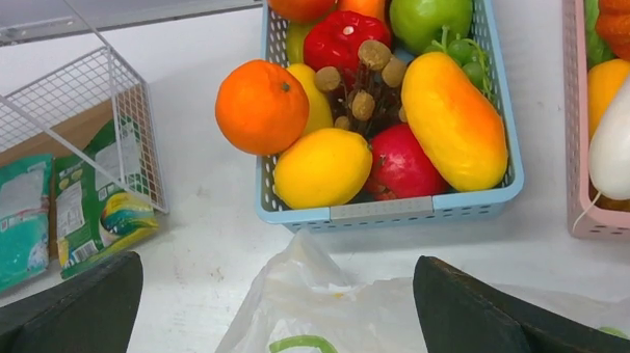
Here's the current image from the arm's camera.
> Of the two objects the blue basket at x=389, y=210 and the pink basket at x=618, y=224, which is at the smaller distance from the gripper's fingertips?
the blue basket
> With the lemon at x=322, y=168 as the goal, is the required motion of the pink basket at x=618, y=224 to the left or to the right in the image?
left
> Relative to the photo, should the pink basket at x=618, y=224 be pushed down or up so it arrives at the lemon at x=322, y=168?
up
